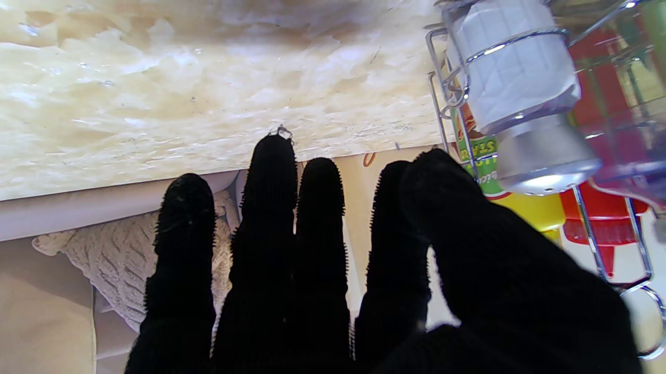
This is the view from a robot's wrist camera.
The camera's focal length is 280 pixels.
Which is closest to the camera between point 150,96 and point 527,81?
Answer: point 527,81
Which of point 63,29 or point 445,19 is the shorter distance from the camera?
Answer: point 63,29
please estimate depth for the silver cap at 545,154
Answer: 0.116 m
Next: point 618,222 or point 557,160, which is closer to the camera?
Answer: point 557,160
